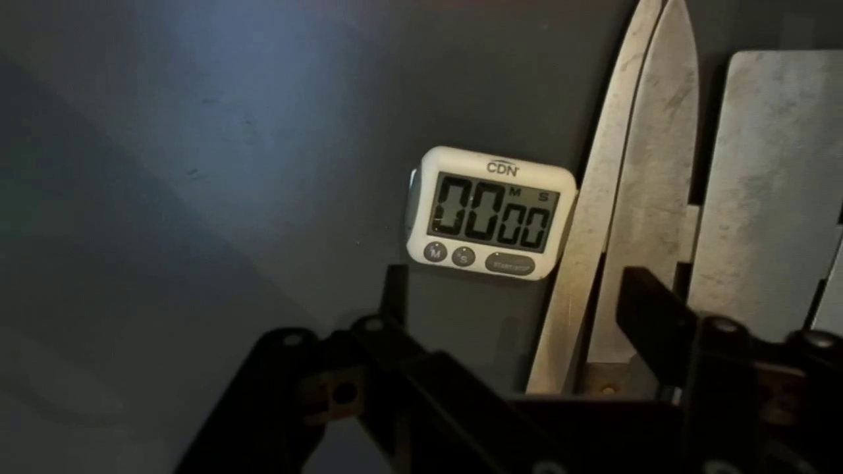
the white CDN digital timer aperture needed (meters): 0.084
